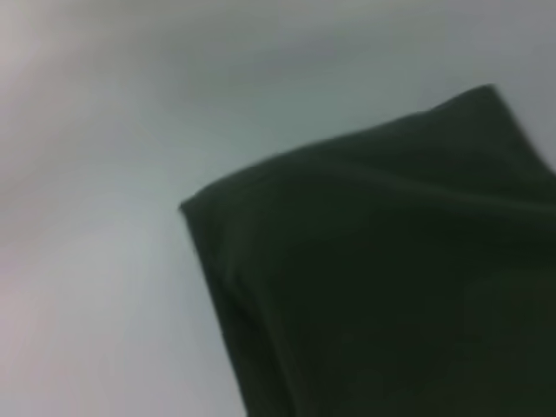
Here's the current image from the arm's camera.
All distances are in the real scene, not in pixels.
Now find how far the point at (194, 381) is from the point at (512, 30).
33.1 centimetres
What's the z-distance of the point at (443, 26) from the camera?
40.1 centimetres
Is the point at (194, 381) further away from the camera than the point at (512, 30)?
no
